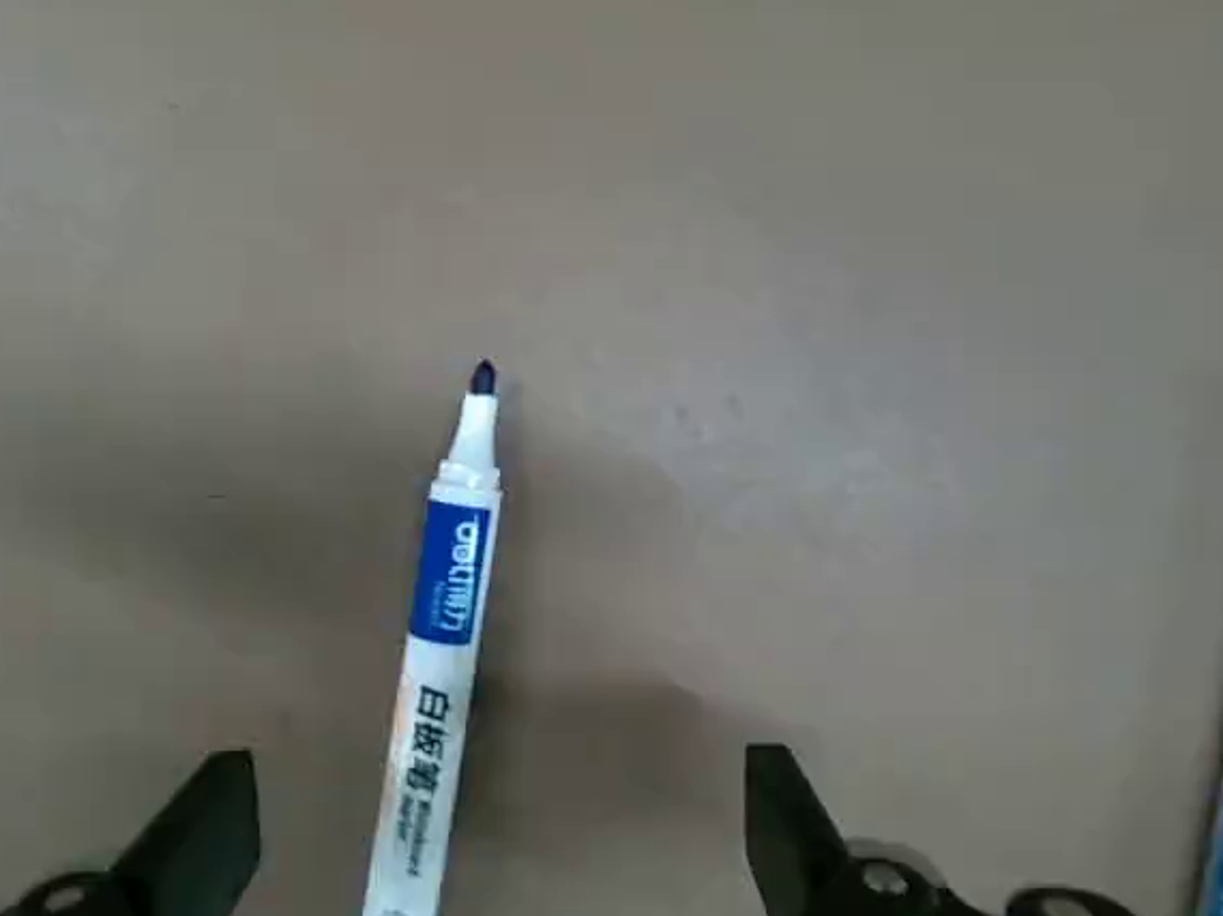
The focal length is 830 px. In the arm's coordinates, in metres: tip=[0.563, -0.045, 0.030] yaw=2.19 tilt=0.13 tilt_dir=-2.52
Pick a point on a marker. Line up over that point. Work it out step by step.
Marker: at (438, 631)
Where the gripper would land: (515, 716)
Error right in the picture ≈ -0.014 m
Error up in the picture ≈ 0.021 m
Picture right, in the arm's axes = (cos(yaw), sin(yaw)) = (cos(2.19), sin(2.19)) = (-0.580, 0.814)
Picture up, in the arm's axes = (-sin(yaw), cos(yaw)) = (-0.814, -0.580)
Move = error right · picture right + error up · picture up = -0.014 · (-0.580, 0.814) + 0.021 · (-0.814, -0.580) = (-0.009, -0.024) m
New position = tip + move = (0.563, -0.045) + (-0.009, -0.024) = (0.554, -0.069) m
Distance to move = √((-0.009)² + (-0.024)²) = 0.026 m
Already lined up (within 0.02 m)? 0.026 ≥ 0.02, so no
